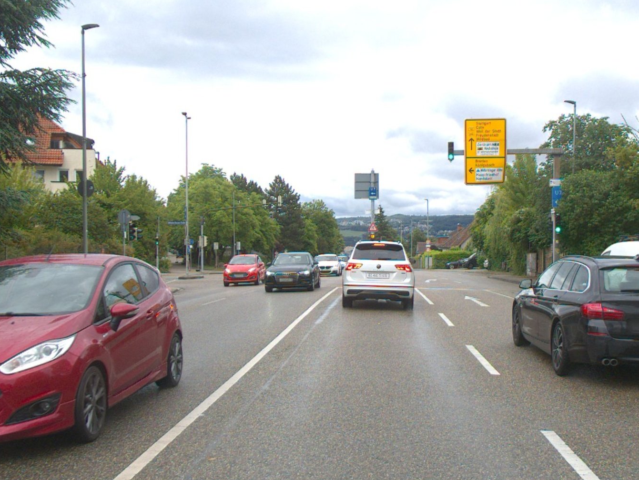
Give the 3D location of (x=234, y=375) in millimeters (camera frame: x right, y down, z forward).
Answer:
(-1036, 1572, 9437)

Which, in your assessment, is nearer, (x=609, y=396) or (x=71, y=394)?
(x=71, y=394)

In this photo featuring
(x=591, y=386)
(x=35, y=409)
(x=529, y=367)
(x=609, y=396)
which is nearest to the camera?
(x=35, y=409)

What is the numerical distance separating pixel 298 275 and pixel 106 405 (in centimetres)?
2203

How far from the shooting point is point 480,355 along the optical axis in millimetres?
11124

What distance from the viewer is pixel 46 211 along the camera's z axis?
33342 millimetres

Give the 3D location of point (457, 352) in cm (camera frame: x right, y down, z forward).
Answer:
(205, 160, 1135)

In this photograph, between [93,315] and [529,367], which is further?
[529,367]

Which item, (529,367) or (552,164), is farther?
(552,164)

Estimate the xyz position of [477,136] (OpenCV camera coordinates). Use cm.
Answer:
(753, -467, 3631)

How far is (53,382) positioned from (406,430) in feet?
9.50

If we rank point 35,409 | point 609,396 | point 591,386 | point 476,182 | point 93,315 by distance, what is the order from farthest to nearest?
point 476,182 > point 591,386 > point 609,396 > point 93,315 > point 35,409

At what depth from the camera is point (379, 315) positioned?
17.3 metres

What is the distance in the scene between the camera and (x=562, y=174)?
39.0 m

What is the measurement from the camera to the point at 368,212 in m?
63.3

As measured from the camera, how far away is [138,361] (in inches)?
284

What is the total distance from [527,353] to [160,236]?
187 ft

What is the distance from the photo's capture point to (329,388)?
27.6 feet

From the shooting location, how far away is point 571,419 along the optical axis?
690 centimetres

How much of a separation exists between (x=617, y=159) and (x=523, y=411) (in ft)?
96.4

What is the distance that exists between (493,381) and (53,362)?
493 cm

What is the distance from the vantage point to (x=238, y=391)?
835cm

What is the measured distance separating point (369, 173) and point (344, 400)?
2206 inches
